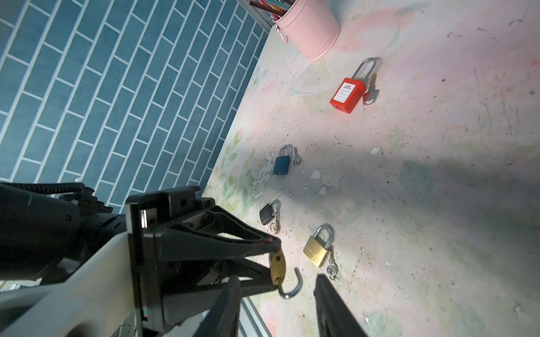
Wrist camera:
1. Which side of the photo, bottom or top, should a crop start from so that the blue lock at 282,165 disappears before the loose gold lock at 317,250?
top
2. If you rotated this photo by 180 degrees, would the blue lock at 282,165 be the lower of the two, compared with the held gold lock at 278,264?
yes
